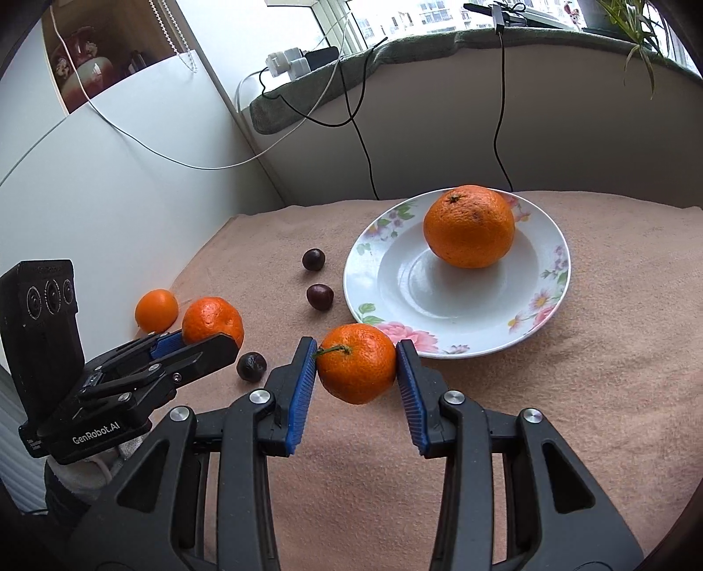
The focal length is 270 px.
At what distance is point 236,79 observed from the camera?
1.464ft

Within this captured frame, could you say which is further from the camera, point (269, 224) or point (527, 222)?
point (269, 224)

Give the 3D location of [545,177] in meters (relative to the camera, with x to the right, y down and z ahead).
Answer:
(0.304, -0.158, 0.328)

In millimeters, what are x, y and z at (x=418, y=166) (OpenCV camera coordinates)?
(110, -186, 417)

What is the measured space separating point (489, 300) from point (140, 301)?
1.454 ft

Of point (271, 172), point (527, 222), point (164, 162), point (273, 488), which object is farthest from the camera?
point (271, 172)

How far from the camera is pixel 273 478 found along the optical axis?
14.6 cm

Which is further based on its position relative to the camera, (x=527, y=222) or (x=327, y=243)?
(x=327, y=243)

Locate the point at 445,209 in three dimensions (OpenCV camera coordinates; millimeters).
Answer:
(68, -50, 187)

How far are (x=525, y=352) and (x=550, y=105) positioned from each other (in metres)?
0.349

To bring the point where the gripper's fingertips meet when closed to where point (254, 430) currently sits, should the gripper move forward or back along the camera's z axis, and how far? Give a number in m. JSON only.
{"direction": "back", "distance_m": 0.066}

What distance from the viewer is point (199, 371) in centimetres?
11.7

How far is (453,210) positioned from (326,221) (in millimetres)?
200

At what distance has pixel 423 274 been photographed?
0.226 meters

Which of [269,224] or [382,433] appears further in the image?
[269,224]

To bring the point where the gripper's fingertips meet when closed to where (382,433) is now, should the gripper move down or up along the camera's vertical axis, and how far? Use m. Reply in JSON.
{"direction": "down", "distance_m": 0.061}

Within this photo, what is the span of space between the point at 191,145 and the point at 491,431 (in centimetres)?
57.7

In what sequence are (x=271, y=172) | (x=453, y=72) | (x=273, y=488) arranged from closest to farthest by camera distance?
1. (x=273, y=488)
2. (x=453, y=72)
3. (x=271, y=172)

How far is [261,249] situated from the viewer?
37.1cm

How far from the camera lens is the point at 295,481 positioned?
141 mm

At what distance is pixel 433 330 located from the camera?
176 mm

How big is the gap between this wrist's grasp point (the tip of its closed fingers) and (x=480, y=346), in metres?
0.071

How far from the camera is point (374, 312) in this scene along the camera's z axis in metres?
0.192

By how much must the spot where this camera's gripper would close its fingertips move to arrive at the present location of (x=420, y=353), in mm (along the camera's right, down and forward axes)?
(37, 7, 18)

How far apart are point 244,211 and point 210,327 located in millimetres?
469

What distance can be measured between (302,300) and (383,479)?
0.185 meters

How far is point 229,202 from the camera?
507mm
